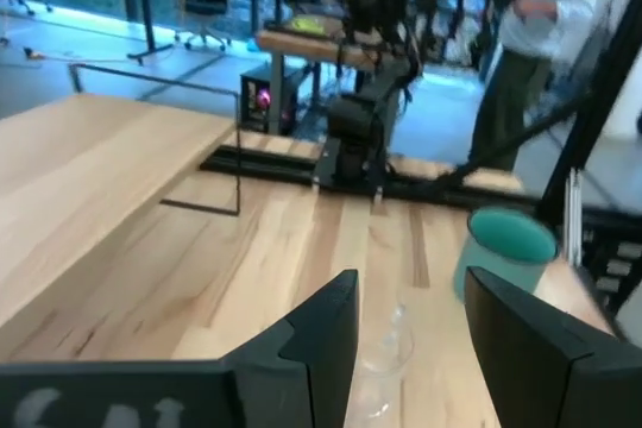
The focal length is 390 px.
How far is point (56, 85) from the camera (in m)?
2.883
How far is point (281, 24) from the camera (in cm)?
195.7
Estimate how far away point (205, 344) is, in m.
0.377
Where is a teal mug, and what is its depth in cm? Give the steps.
Location: (496, 251)
Edges: (463, 249), (543, 270)
Size in the image = sqrt((543 - 463)^2 + (270 - 249)^2) = 83 px
Real size: about 9.2 cm
Distance = focal length * real size / size in the image = 390 * 9.2 / 83 = 43.2 cm
